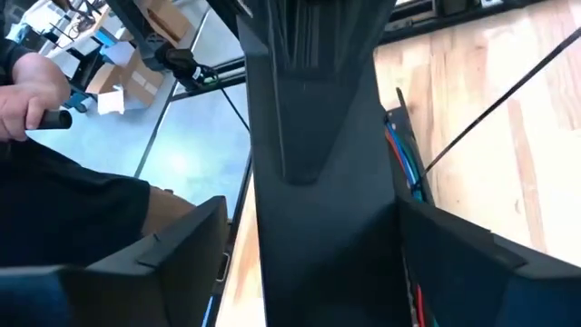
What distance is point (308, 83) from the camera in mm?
102

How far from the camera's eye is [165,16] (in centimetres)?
288.0

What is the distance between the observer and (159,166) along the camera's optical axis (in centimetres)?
245.1

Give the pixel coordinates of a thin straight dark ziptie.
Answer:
[508,94]

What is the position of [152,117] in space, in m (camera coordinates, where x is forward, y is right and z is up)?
(2.862, -1.309, 0.439)

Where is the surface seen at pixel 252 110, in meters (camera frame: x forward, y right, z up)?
(0.108, -0.013, 0.019)

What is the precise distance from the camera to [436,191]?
0.391 metres

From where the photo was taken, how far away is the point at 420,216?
0.092 metres

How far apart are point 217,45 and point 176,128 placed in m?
0.898

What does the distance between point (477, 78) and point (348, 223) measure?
43.9 centimetres

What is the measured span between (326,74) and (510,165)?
1.214 feet

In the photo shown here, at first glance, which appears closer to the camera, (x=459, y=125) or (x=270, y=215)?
(x=270, y=215)

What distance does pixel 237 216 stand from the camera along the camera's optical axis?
1.795 feet

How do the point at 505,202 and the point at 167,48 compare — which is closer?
the point at 505,202

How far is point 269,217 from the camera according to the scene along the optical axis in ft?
0.346

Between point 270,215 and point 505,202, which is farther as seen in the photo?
point 505,202

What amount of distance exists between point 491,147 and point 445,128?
0.063 meters

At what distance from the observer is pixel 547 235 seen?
30.9 cm
